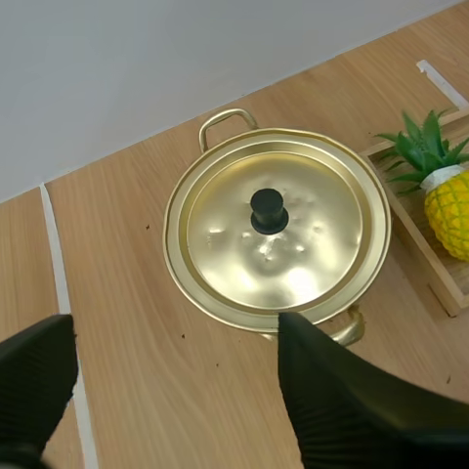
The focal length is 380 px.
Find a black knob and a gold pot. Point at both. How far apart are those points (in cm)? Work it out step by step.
Black knob: at (269, 210), depth ~ 26.2 cm
Gold pot: at (275, 230), depth ~ 27.8 cm
Offset in the image plane ~ 1.5 cm
Depth offset = 27.8 - 26.2 = 1.6 cm
Distance = sqrt(offset in the image plane**2 + depth offset**2) = sqrt(1.5**2 + 1.6**2) = 2.2 cm
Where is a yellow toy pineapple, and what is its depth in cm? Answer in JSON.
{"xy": [464, 200], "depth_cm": 27.3}
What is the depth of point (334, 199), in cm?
28.7
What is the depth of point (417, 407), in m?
0.06
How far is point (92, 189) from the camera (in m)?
0.44
